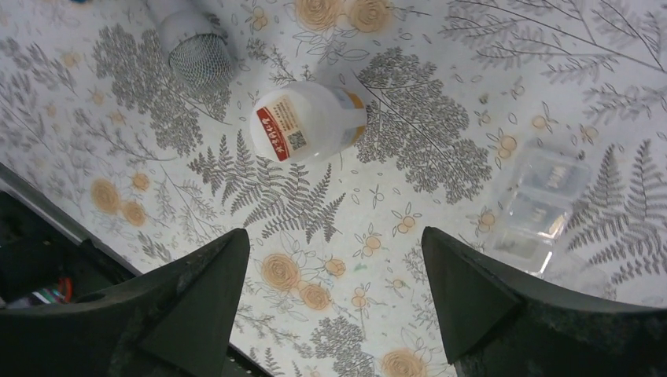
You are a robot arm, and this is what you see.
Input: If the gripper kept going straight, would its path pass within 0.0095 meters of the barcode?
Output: No
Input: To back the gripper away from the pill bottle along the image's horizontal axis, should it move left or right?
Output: Right
